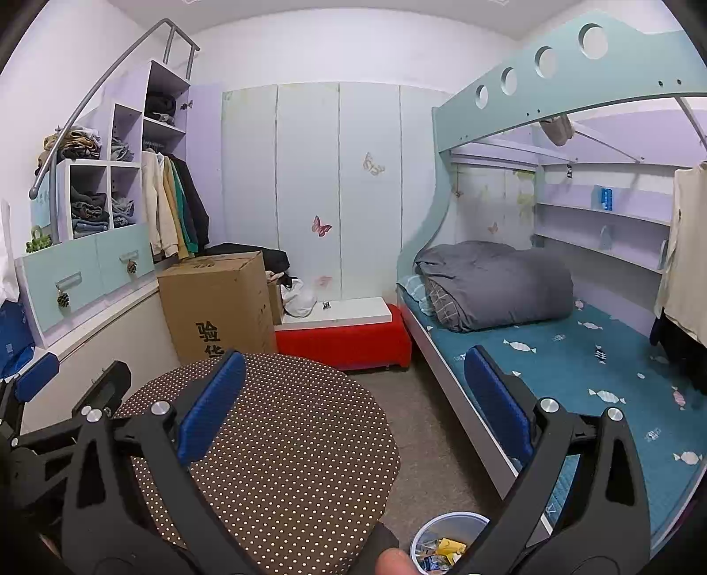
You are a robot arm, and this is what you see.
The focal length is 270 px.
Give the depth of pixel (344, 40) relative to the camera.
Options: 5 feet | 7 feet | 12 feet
5 feet
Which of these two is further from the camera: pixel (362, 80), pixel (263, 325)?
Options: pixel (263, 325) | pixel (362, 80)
pixel (362, 80)
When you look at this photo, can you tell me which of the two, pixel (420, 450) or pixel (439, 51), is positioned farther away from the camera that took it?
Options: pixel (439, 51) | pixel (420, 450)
pixel (439, 51)
